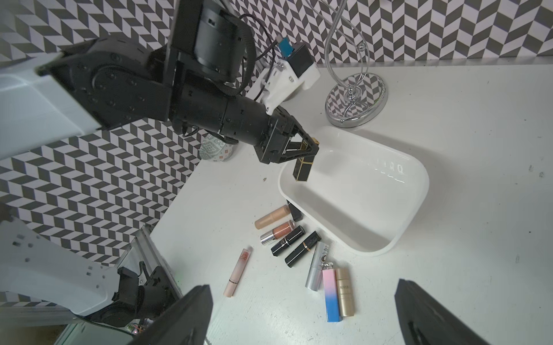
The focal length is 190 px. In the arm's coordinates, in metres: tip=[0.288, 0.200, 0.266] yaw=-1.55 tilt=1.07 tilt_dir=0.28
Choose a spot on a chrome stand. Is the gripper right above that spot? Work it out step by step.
Chrome stand: pixel (356, 101)
Where the gripper would land: (363, 302)
Error right in the image ≈ 0.055 m (as if seen from straight overhead; perspective puts the point's pixel left of the landing spot)
Error up in the image ≈ 0.378 m
Image right, in the arm's axes = (cos(yaw), sin(yaw)) = (cos(-1.55), sin(-1.55)) = (0.021, -1.000)
Image up, in the arm's axes = (-sin(yaw), cos(yaw)) = (1.000, 0.021)
Move = error right × image right + error up × image up = 0.055 × (0.021, -1.000) + 0.378 × (1.000, 0.021) = (0.379, -0.047) m
Goal = tip + move = (0.288, 0.200) + (0.379, -0.047) = (0.667, 0.153) m
Length of the move = √(0.379² + (-0.047)²) = 0.382 m
Lined up (within 0.02 m)? 0.382 ≥ 0.02, so no
